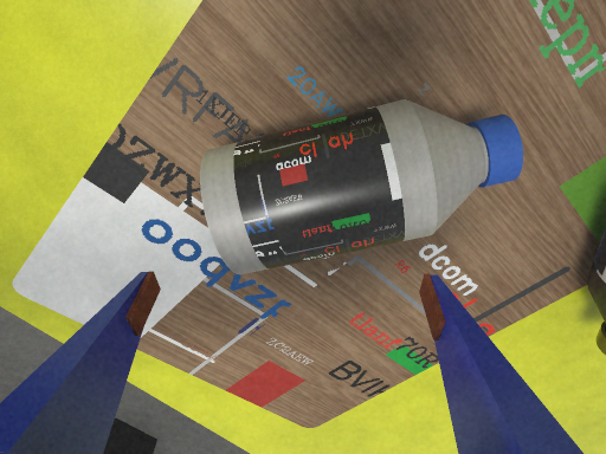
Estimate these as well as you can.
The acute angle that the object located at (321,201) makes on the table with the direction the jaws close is 13 degrees.
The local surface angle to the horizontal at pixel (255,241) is 2 degrees.
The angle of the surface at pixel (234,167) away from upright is 27 degrees.
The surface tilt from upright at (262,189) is 51 degrees.
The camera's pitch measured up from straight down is 35 degrees.
